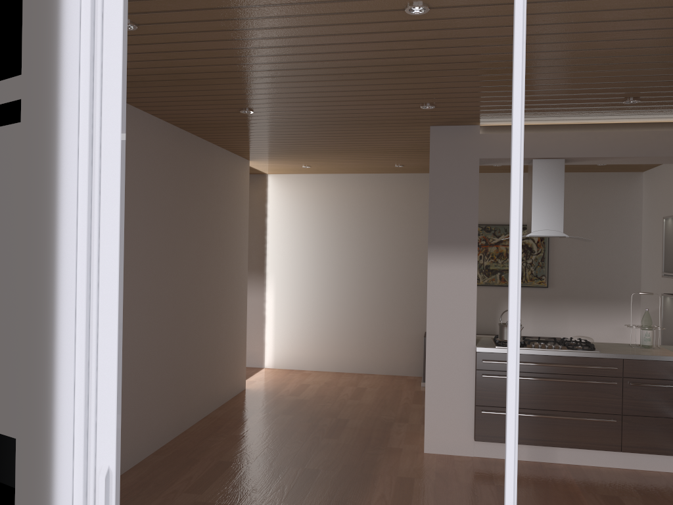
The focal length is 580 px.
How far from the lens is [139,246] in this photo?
174 inches

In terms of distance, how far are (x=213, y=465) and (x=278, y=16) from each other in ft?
10.9

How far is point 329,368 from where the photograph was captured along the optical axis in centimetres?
796

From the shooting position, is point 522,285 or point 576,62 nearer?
point 576,62

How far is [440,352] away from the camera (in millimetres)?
4797

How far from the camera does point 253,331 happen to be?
816cm

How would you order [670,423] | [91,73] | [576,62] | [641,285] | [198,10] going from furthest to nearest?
[641,285] > [670,423] > [576,62] > [198,10] > [91,73]

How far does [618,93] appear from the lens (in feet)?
12.3

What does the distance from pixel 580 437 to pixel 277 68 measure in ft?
11.6

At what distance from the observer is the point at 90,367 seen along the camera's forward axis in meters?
1.59

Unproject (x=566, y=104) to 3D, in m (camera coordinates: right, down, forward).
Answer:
(1.60, -1.02, 4.04)

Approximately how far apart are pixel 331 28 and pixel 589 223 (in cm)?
567

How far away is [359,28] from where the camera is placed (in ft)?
8.92

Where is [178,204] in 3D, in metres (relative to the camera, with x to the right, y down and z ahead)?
(-1.38, -0.41, 5.07)

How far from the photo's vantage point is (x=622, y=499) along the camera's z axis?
13.0 feet

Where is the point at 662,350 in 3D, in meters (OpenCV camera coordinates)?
(2.63, 0.79, 4.70)

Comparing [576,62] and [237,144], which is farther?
[237,144]

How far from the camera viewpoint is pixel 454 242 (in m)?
4.78

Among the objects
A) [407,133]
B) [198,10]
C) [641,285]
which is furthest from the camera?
[641,285]

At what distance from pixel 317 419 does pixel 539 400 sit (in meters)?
2.17

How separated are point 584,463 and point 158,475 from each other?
10.7ft

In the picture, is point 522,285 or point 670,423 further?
point 522,285

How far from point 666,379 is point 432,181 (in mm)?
2334
